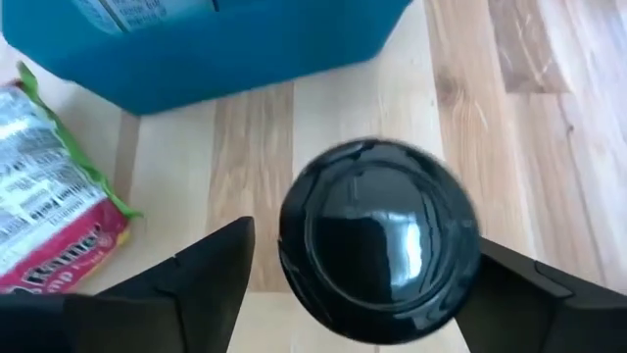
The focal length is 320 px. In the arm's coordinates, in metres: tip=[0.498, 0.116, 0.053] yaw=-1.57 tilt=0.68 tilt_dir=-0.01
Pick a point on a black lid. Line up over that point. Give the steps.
Black lid: pixel (379, 254)
Where the gripper would land: (344, 232)
Gap right in the picture ≈ 0.003 m
Gap up in the picture ≈ -0.011 m
Picture right, in the arm's axes = (cos(yaw), sin(yaw)) = (cos(-1.57), sin(-1.57)) = (0.001, -1.000)
Picture up, in the arm's axes = (-sin(yaw), cos(yaw)) = (1.000, 0.001)
Move = gap right * picture right + gap up * picture up = 0.003 * (0.001, -1.000) + (-0.011) * (1.000, 0.001) = (-0.011, -0.003) m
New position = tip + move = (0.498, 0.116) + (-0.011, -0.003) = (0.487, 0.113) m
Length of the move = sqrt((-0.011)^2 + (-0.003)^2) = 0.011 m
Already lined up (within 0.02 m)? 0.011 < 0.02, so yes
